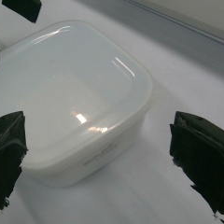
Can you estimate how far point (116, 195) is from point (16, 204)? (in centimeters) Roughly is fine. ~9 cm
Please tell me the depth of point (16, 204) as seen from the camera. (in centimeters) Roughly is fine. It's about 16 cm away.
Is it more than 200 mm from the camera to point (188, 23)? Yes.
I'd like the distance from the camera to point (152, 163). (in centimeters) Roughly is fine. Approximately 18 cm.
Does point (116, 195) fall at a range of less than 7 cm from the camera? No.
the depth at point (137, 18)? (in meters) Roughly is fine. I'd say 0.29 m.
